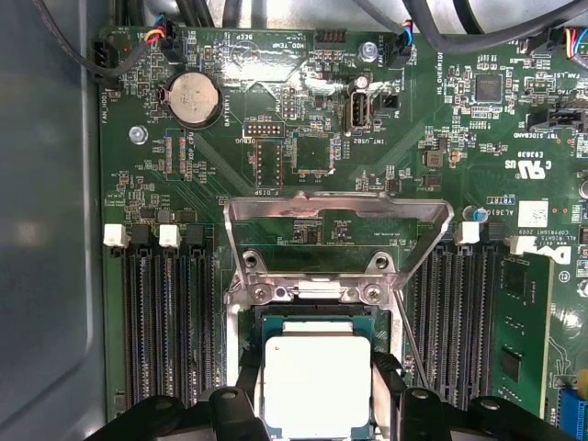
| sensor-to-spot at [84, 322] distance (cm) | 14.7 |
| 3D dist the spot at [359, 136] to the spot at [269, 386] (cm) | 11.1 |
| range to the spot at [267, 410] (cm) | 14.9 |
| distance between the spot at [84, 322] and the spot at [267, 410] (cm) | 8.3 |
